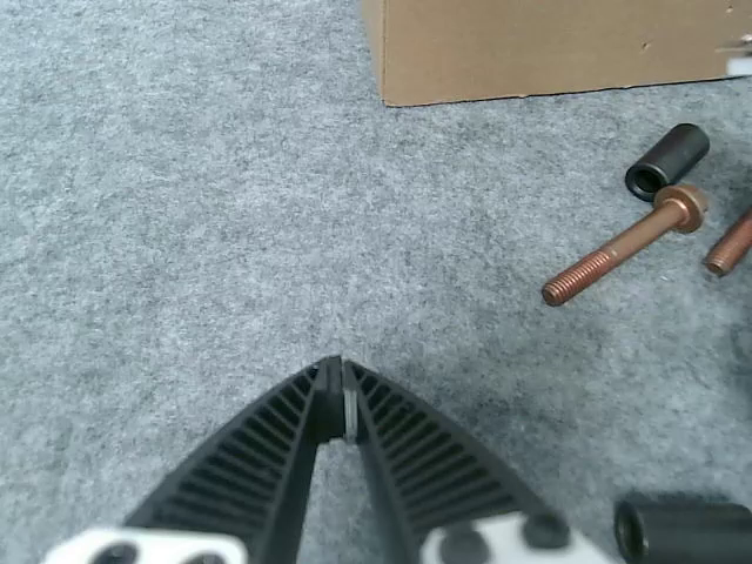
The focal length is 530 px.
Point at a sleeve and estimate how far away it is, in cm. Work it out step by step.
Location: (667, 161)
Edges: (632, 194), (702, 129)
Span in pixels = √((702 − 632)² + (194 − 129)²) = 96 px
Real span ≈ 3.8 cm
Depth = focal length × real span ÷ span in pixels = 530 × 3.8 ÷ 96 = 21.0 cm
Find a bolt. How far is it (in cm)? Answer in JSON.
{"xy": [622, 248], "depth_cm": 20.0}
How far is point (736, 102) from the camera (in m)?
0.25
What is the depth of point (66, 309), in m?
0.20
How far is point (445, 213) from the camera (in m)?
0.22
